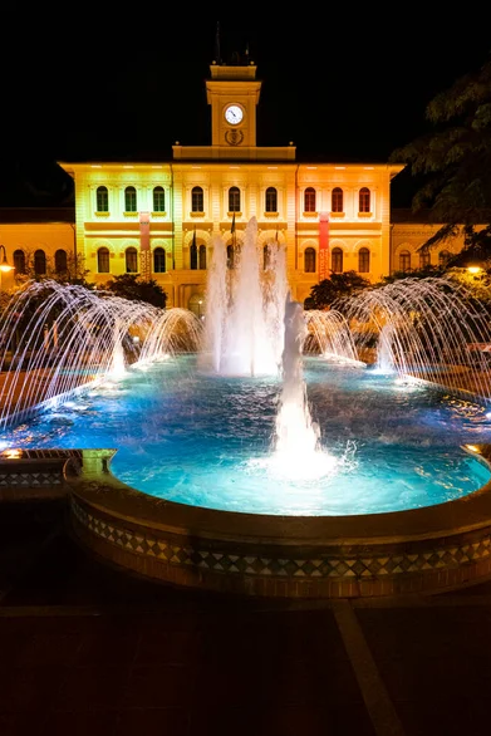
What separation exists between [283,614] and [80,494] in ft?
6.47

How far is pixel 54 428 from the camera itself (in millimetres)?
9399

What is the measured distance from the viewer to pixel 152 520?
4334mm

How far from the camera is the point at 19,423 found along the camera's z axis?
9.56 meters

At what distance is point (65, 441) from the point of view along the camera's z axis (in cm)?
862

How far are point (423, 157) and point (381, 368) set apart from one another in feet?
19.3

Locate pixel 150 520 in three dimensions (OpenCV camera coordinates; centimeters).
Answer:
(-65, 104, 434)

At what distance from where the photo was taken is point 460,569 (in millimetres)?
4269

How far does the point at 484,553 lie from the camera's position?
439 cm

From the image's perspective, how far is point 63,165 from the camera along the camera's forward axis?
41066 mm

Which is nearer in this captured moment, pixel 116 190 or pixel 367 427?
pixel 367 427

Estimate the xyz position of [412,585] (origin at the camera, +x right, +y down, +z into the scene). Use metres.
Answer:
(1.09, 1.42, 4.14)

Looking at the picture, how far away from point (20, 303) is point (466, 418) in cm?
1330

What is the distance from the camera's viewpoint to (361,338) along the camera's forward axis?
28985 millimetres

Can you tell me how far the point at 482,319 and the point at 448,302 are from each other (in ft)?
3.84

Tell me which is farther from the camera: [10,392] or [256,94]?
[256,94]

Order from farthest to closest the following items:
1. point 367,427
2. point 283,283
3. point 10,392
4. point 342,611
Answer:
point 283,283, point 10,392, point 367,427, point 342,611

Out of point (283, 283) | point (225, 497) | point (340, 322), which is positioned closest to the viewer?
point (225, 497)

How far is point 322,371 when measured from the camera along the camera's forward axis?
1784 centimetres

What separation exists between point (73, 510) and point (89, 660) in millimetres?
2159

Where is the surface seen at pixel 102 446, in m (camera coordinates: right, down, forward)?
(-1.86, 1.02, 8.29)

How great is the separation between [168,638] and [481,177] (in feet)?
52.1
